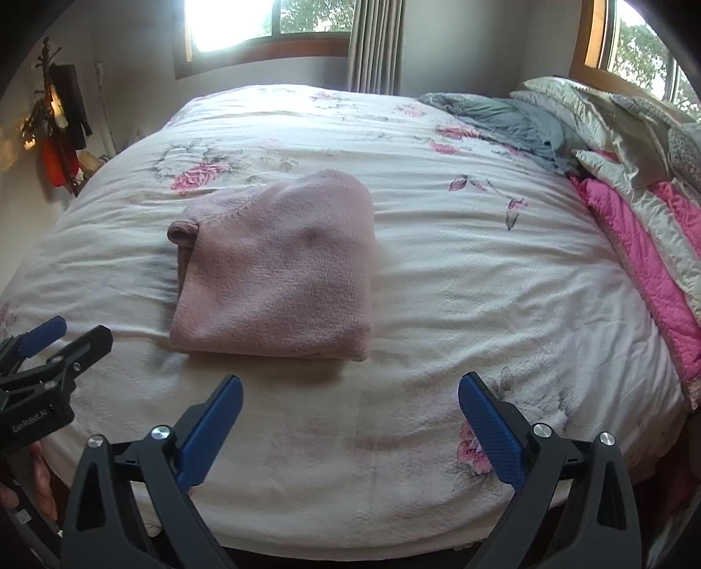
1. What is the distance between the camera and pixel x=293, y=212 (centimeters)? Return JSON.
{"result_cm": 32.1}
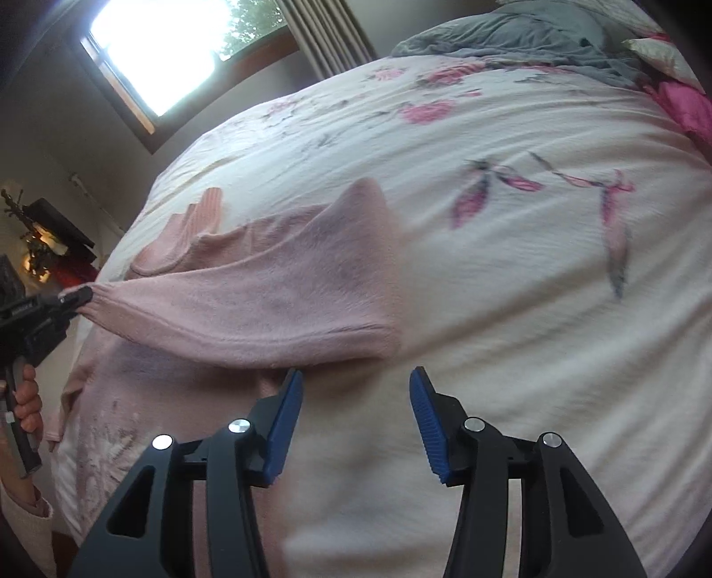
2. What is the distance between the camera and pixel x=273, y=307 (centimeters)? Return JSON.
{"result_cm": 20.2}
